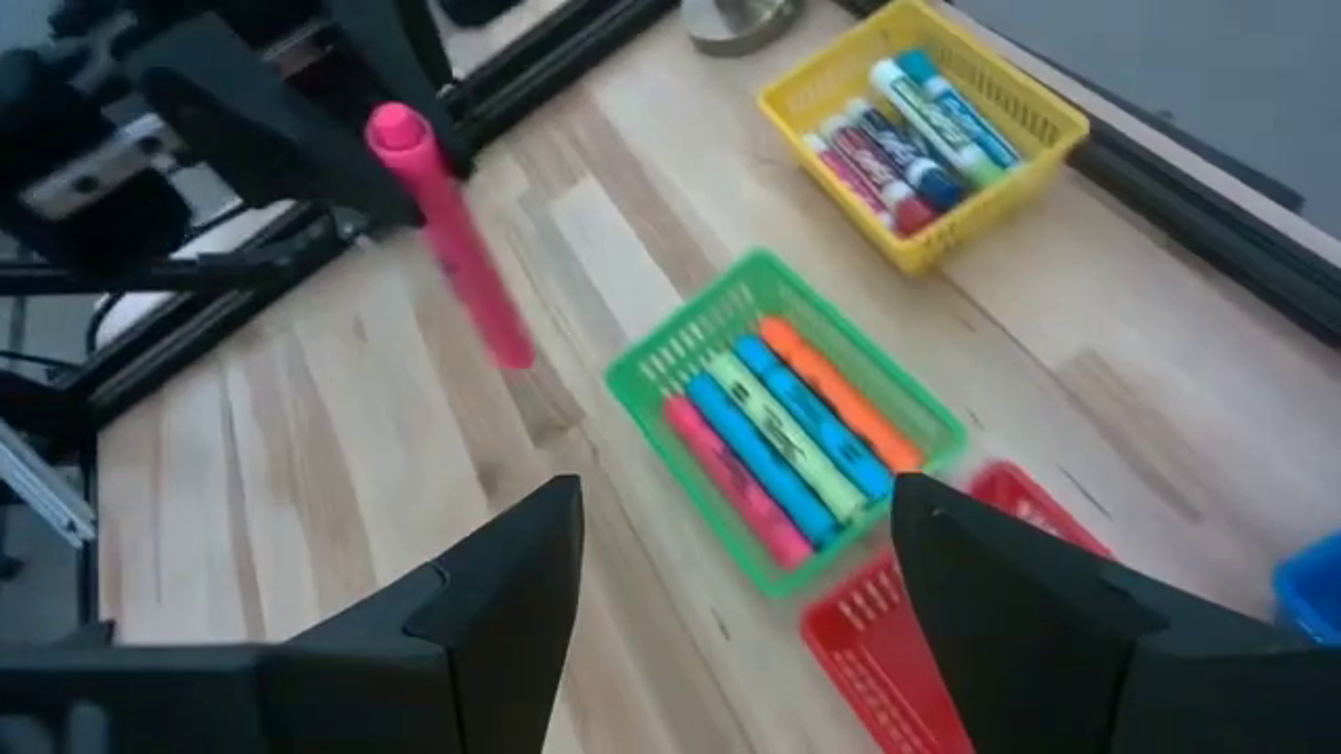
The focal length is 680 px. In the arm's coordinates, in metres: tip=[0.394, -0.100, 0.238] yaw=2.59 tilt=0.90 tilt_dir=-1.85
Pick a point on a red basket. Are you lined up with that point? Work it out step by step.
Red basket: pixel (860, 627)
Going straight down, the gripper lands at: (871, 658)
Offset right in the picture ≈ -0.002 m
Offset up in the picture ≈ 0.013 m
Picture right, in the arm's axes = (cos(yaw), sin(yaw)) = (cos(2.59), sin(2.59)) = (-0.852, 0.524)
Picture up, in the arm's axes = (-sin(yaw), cos(yaw)) = (-0.524, -0.852)
Move = offset right × picture right + offset up × picture up = -0.002 × (-0.852, 0.524) + 0.013 × (-0.524, -0.852) = (-0.005, -0.012) m
Target = tip + move = (0.394, -0.100) + (-0.005, -0.012) = (0.389, -0.112) m
Length of the move = √((-0.005)² + (-0.012)²) = 0.013 m
Lined up (within 0.02 m)? 0.013 < 0.02, so yes
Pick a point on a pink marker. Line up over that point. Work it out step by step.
Pink marker: pixel (399, 135)
Going straight down, the gripper lands at: (871, 658)
Offset right in the picture ≈ -0.086 m
Offset up in the picture ≈ 0.107 m
Picture right, in the arm's axes = (cos(yaw), sin(yaw)) = (cos(2.59), sin(2.59)) = (-0.852, 0.524)
Picture up, in the arm's axes = (-sin(yaw), cos(yaw)) = (-0.524, -0.852)
Move = offset right × picture right + offset up × picture up = -0.086 × (-0.852, 0.524) + 0.107 × (-0.524, -0.852) = (0.017, -0.136) m
Target = tip + move = (0.394, -0.100) + (0.017, -0.136) = (0.411, -0.236) m
Length of the move = √(0.017² + (-0.136)²) = 0.137 m
Lined up before the move (within 0.02 m)? 0.137 ≥ 0.02, so no
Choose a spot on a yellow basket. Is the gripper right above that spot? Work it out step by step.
Yellow basket: pixel (1044, 126)
Going straight down, the gripper lands at: (871, 658)
Offset right in the picture ≈ 0.127 m
Offset up in the picture ≈ 0.251 m
Picture right, in the arm's axes = (cos(yaw), sin(yaw)) = (cos(2.59), sin(2.59)) = (-0.852, 0.524)
Picture up, in the arm's axes = (-sin(yaw), cos(yaw)) = (-0.524, -0.852)
Move = offset right × picture right + offset up × picture up = 0.127 × (-0.852, 0.524) + 0.251 × (-0.524, -0.852) = (-0.240, -0.147) m
Target = tip + move = (0.394, -0.100) + (-0.240, -0.147) = (0.154, -0.247) m
Length of the move = √((-0.240)² + (-0.147)²) = 0.281 m
Lined up (within 0.02 m)? 0.281 ≥ 0.02, so no
